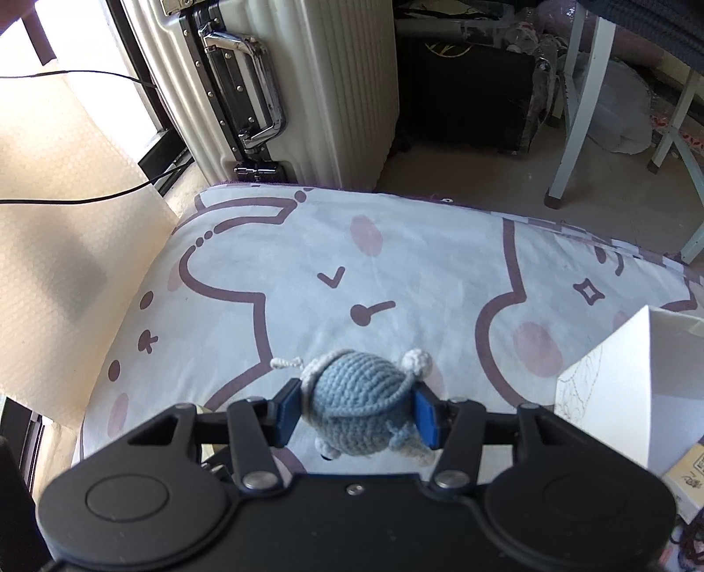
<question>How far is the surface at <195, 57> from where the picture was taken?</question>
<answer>23.4 centimetres from the camera.</answer>
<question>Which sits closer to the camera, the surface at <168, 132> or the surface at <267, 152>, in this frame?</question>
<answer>Closer: the surface at <267, 152></answer>
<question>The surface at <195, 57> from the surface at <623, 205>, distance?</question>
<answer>Roughly 80.2 centimetres.</answer>
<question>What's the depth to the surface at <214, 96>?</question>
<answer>It's 28.0 centimetres away.</answer>
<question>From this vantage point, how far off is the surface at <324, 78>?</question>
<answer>Depth: 25.3 centimetres.</answer>
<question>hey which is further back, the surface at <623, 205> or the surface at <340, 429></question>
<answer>The surface at <623, 205> is more distant.</answer>
